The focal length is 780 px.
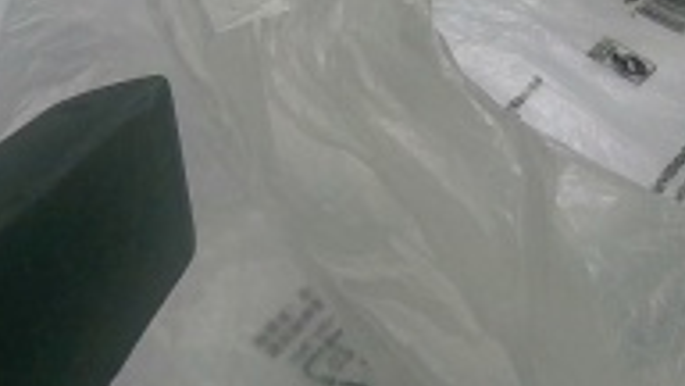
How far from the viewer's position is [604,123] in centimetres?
23.8

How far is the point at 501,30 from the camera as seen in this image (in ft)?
0.866

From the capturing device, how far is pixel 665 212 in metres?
0.124

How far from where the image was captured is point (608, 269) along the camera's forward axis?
11.9 cm

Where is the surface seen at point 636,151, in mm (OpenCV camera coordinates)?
(92, -12, 230)

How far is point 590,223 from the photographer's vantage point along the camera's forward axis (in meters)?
0.121

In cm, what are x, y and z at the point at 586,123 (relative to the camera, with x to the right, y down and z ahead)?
(7.8, -2.2, 23.8)

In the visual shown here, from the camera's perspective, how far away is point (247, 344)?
0.196 m

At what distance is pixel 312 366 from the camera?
0.192 m

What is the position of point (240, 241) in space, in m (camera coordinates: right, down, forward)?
(-0.025, 0.012, 0.213)

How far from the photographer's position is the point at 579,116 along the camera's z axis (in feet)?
0.785

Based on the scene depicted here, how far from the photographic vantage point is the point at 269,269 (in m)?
0.209
